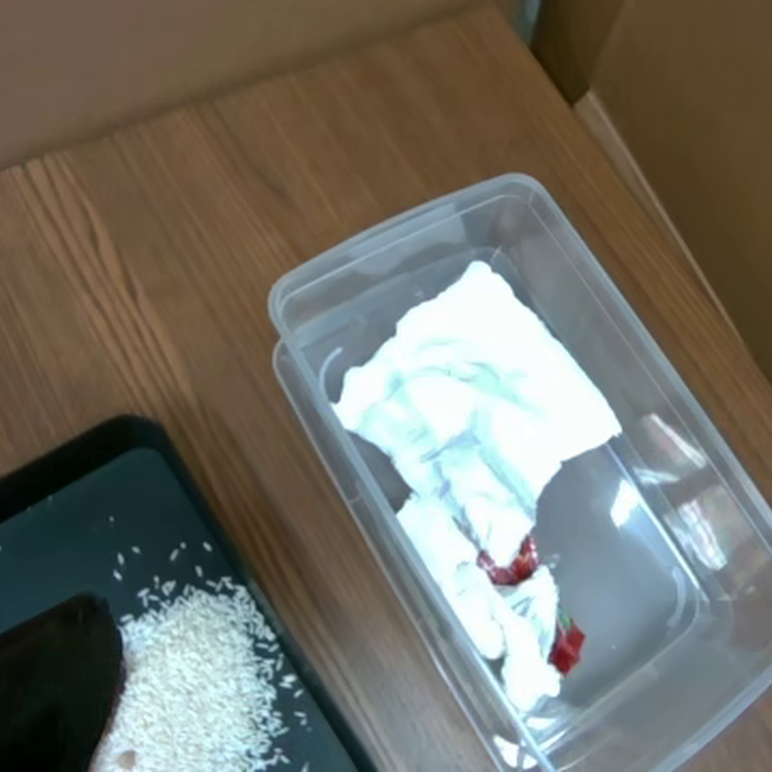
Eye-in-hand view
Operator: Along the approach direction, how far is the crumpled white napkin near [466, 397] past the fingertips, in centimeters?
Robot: 32.8 cm.
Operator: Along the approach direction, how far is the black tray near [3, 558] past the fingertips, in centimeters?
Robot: 23.8 cm.
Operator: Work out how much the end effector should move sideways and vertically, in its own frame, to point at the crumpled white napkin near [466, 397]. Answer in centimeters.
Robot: Right: 0.6 cm / down: 12.9 cm.
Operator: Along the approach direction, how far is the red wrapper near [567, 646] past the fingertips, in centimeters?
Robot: 24.0 cm.
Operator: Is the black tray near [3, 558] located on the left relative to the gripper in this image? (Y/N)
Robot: Y.
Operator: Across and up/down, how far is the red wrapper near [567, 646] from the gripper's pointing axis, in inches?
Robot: Right: 2.6 in / down: 10.0 in.
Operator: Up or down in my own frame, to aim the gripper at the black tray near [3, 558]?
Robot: Down.
